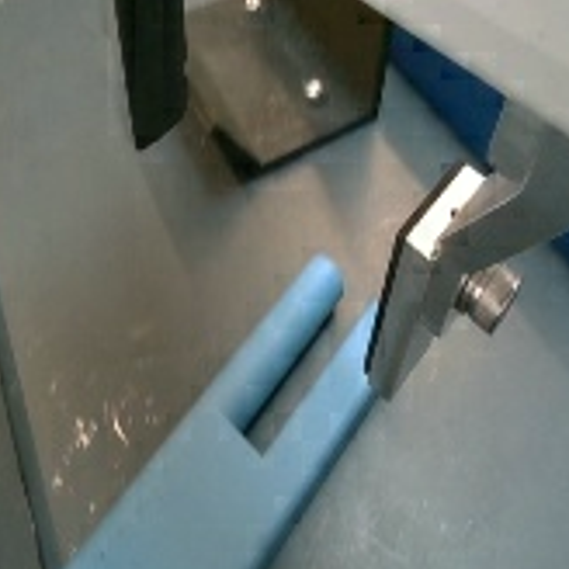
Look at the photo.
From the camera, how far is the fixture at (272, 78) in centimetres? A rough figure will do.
33

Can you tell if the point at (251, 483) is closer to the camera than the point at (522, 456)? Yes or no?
yes

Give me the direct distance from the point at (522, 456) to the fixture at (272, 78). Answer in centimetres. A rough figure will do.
20

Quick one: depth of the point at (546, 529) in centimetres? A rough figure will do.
21

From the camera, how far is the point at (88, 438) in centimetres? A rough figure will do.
22

